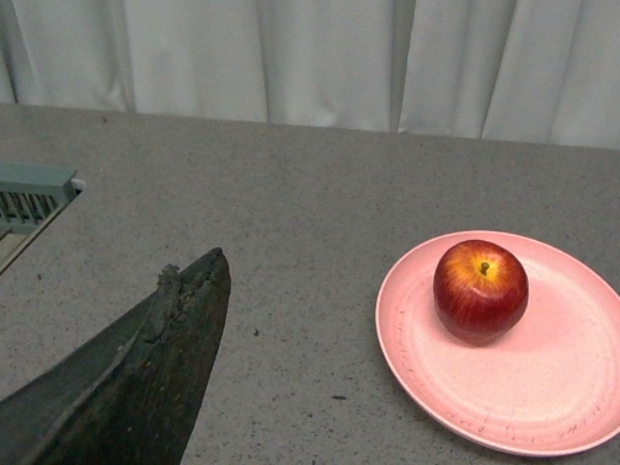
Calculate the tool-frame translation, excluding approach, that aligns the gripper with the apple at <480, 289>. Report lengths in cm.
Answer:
right: 6.6cm, down: 20.4cm
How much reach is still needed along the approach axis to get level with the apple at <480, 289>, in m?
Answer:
about 0.213m
